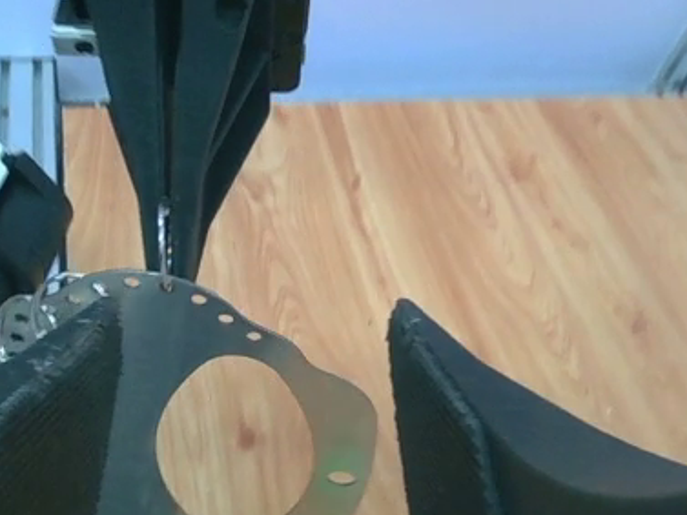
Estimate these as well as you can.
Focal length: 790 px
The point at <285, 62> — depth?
The depth is 9.5 inches.
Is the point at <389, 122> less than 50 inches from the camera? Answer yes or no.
Yes.
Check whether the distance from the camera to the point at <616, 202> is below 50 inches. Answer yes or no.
Yes.
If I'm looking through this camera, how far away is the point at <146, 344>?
7.9 inches from the camera.
